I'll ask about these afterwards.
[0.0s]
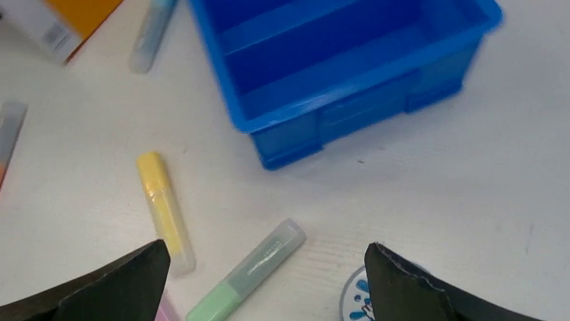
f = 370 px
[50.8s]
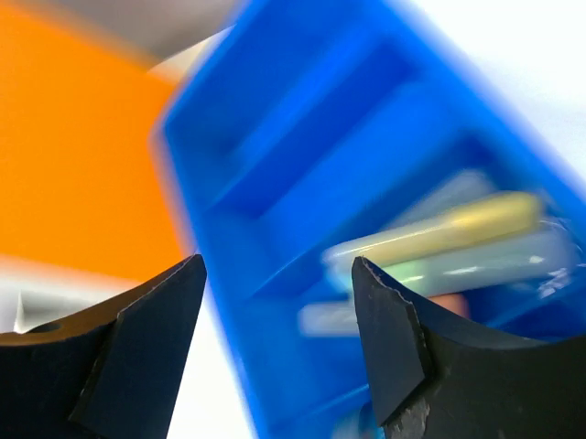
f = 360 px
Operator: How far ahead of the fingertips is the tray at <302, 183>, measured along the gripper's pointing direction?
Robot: 14.0 centimetres
